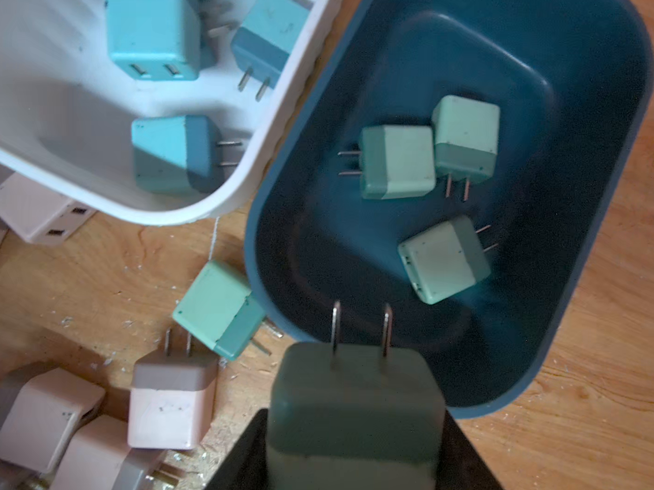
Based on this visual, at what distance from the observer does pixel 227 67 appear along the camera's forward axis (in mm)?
221

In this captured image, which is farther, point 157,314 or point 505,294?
point 157,314

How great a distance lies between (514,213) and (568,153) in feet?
0.16

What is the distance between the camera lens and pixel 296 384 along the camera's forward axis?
0.233ft

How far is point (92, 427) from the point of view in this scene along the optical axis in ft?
0.64

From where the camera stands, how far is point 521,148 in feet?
0.73

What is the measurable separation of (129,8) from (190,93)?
2.13 inches

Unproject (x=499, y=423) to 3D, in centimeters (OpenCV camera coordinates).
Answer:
(12.3, 11.8, 21.5)

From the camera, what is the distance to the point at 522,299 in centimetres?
17.8

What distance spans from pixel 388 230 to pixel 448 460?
156 millimetres

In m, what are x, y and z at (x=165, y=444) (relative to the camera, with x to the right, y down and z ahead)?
(-0.092, 0.107, 0.188)

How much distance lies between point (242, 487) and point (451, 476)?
4.9 centimetres

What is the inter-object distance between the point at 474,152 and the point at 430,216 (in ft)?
0.16

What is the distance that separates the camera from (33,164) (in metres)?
0.16

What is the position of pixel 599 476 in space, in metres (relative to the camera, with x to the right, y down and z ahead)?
(0.199, 0.157, 0.213)

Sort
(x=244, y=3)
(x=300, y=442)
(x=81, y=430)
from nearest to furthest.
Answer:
(x=300, y=442) < (x=81, y=430) < (x=244, y=3)

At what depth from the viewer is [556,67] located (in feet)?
0.70

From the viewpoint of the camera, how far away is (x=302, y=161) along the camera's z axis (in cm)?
18.0

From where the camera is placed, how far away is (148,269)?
0.22 metres

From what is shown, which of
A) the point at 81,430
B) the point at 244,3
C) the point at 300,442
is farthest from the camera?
the point at 244,3

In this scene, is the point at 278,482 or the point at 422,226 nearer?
the point at 278,482

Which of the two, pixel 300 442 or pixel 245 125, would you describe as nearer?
pixel 300 442
